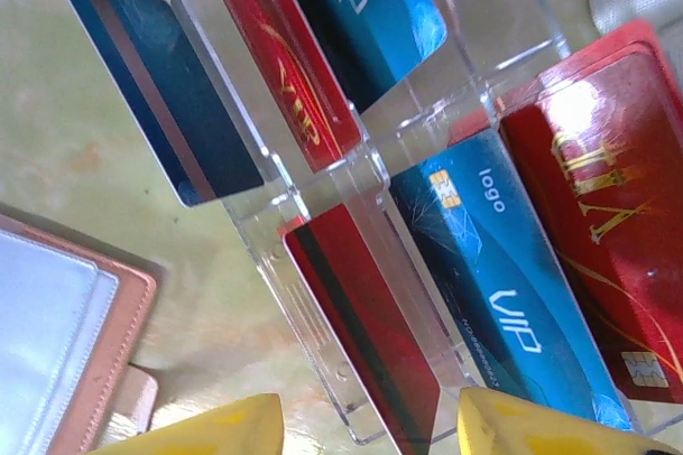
Stretching a string straight from the camera to each, which of the red credit card @ (611, 160) or the blue credit card @ (210, 170) needs more string?
the blue credit card
If someone named the wrong side of the red credit card @ (611, 160) for the blue credit card @ (210, 170) from the camera's view, which side would the error say: right or left?
right
Which way does the blue credit card @ (210, 170) slide in the picture if it's pulled away from the red credit card @ (611, 160), left or right?
left
Sorting objects by depth in ascending order, with depth measured from the camera, which comes first, the blue credit card @ (210, 170) or the red credit card @ (611, 160)?
the red credit card
